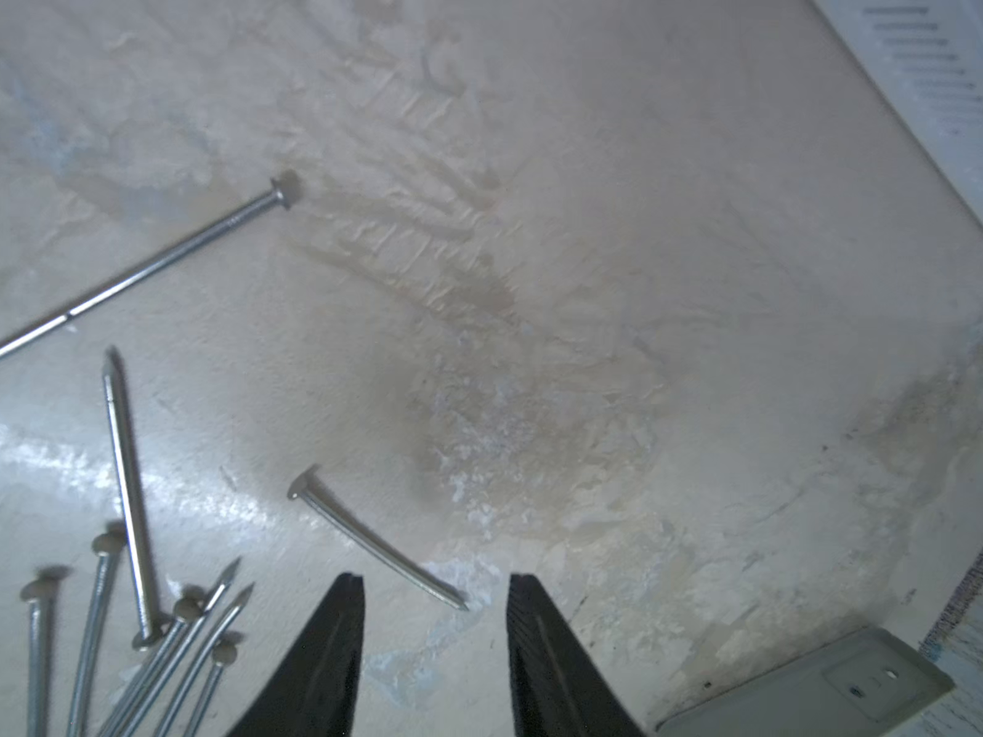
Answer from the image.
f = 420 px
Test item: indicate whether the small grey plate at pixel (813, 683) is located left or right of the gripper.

right

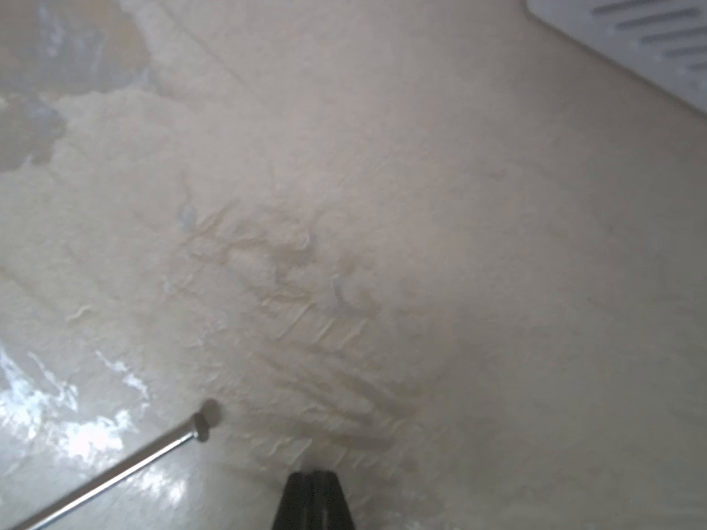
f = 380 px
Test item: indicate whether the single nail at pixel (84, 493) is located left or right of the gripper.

left

